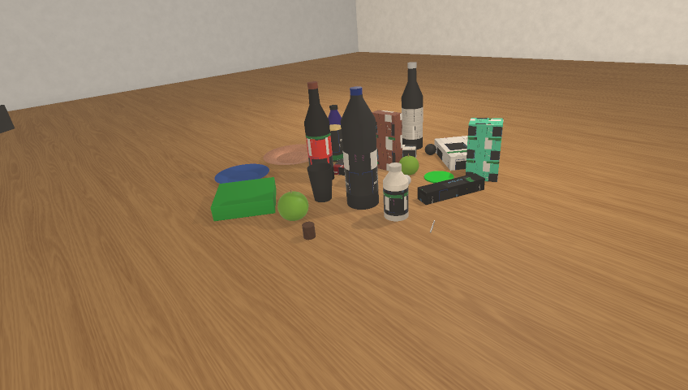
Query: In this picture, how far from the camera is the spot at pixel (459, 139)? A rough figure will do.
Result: 1360 millimeters
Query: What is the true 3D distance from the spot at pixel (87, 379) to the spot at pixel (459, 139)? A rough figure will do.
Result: 1197 millimeters
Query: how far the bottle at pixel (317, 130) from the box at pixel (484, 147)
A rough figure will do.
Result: 480 millimeters
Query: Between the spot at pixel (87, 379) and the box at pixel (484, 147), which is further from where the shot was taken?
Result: the box at pixel (484, 147)
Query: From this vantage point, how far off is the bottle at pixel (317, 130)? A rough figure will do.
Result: 1155 millimeters
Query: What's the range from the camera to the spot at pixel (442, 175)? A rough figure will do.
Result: 1201 millimeters
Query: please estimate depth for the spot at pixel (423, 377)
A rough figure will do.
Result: 565 millimeters
